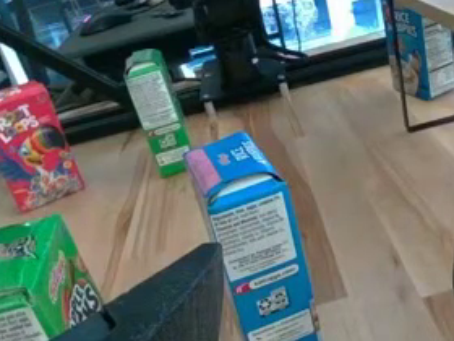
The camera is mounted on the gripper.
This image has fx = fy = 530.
Operator: Is the gripper opening of 6cm wide enough to fit around the green cereal box at <153, 98>?
Robot: yes
Operator: Which way along the image's horizontal axis does the green cereal box at <153, 98> need to go to meet the red cereal box at <13, 112>? Reply with left or right.
Robot: left
Operator: State whether the green cereal box at <153, 98> lies to the right or left of the blue cereal box at <424, 69> as seen in the image.
Robot: left
